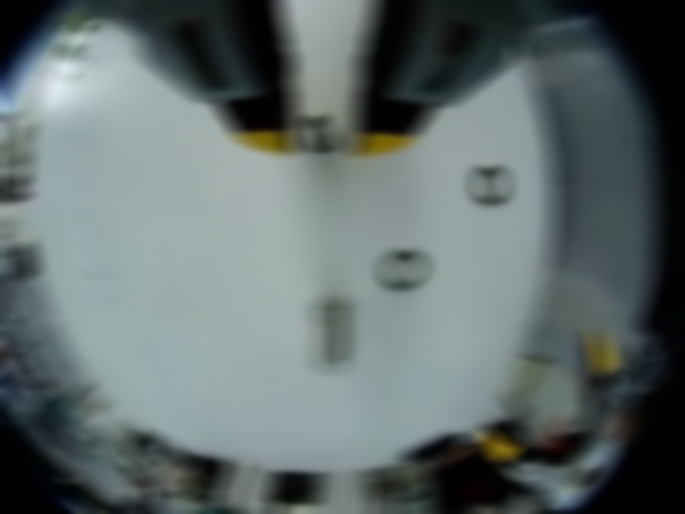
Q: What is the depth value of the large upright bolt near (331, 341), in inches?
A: 5.5 in
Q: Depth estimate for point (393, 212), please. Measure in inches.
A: 6.6 in
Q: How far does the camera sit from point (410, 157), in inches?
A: 6.1 in
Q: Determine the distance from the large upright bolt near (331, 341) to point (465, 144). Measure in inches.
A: 7.3 in
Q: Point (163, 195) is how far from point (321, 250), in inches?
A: 6.3 in
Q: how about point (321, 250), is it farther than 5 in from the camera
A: yes
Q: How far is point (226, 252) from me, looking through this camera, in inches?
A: 7.0 in
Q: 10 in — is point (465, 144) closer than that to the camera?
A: yes
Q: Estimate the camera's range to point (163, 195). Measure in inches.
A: 6.4 in
